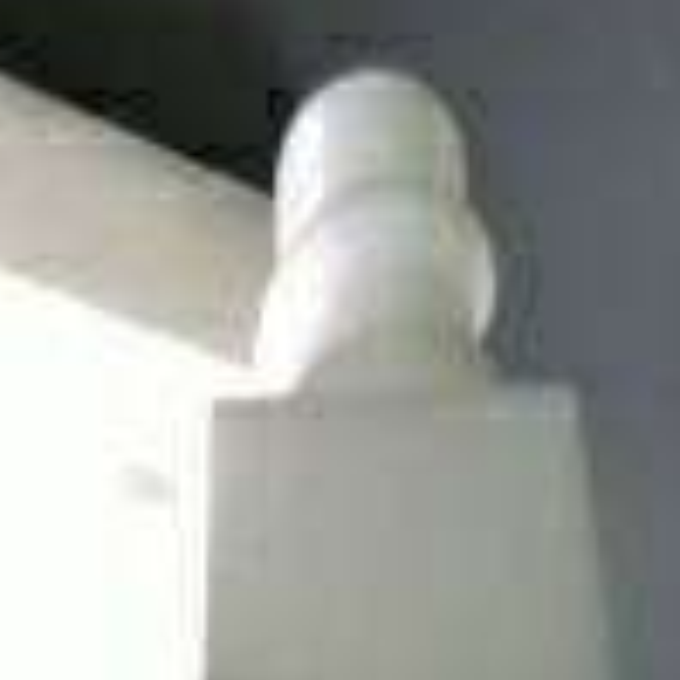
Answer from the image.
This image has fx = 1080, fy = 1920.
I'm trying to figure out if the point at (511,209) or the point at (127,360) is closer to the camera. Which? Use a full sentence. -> Of the point at (511,209) and the point at (127,360), the camera is closer to the point at (127,360).
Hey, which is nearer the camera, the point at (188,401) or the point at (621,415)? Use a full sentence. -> Of the point at (188,401) and the point at (621,415), nearest the camera position is the point at (188,401).
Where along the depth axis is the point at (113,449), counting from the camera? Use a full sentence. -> The estimated depth of the point at (113,449) from the camera is 19.5 cm.
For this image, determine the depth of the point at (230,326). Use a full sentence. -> The camera sees the point at (230,326) at a depth of 16.0 cm.
